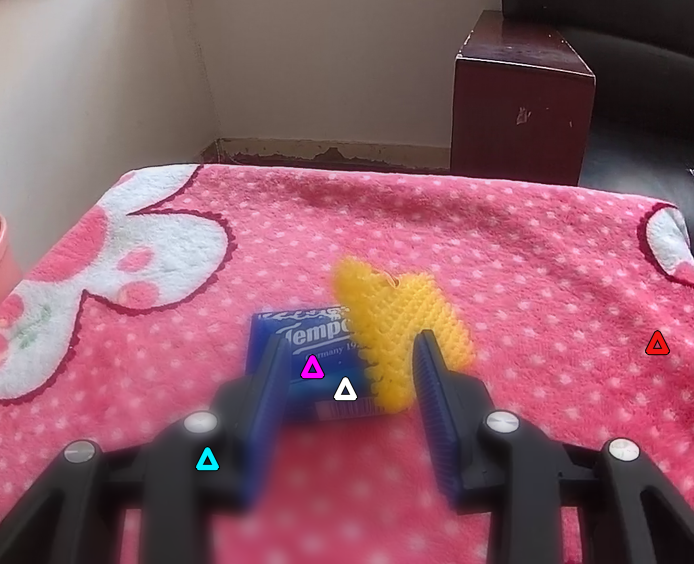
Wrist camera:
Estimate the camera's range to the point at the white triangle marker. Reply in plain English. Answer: The distance from the camera to the point at the white triangle marker is 17.7 centimeters.
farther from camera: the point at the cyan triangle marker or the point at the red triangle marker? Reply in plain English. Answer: Out of the point at the cyan triangle marker and the point at the red triangle marker, the one further from the camera is the point at the red triangle marker.
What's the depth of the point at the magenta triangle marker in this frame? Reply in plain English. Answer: The distance from the camera to the point at the magenta triangle marker is 18.5 centimeters.
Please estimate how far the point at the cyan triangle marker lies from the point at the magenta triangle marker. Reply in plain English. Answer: A string stretched from the point at the cyan triangle marker to the point at the magenta triangle marker would measure 11.1 centimeters.
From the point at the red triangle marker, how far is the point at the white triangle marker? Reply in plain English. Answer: From the point at the red triangle marker to the point at the white triangle marker it is 17.8 centimeters.
